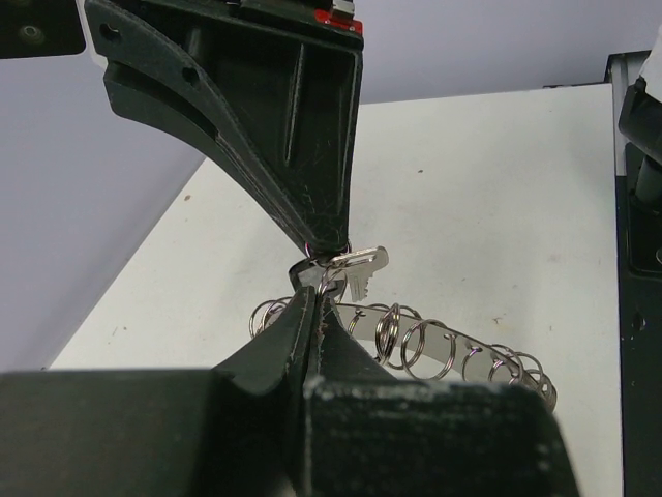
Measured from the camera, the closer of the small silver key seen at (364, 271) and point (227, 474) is point (227, 474).
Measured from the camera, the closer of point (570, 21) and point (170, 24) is point (170, 24).
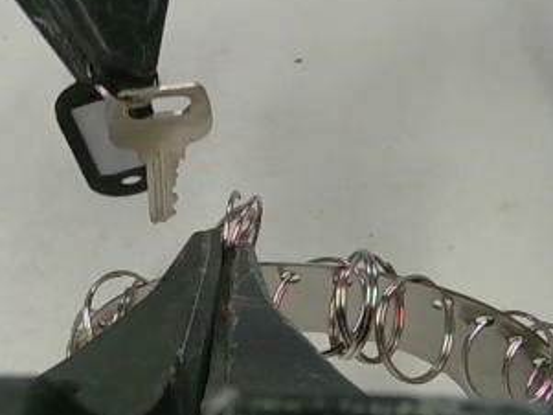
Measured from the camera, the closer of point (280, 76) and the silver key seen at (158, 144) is the silver key seen at (158, 144).
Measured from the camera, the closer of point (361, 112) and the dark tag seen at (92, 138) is the dark tag seen at (92, 138).
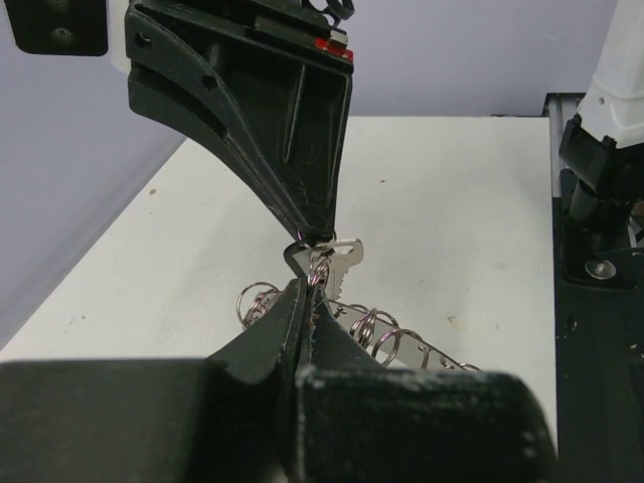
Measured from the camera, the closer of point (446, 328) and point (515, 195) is point (446, 328).
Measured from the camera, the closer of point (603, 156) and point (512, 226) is point (603, 156).
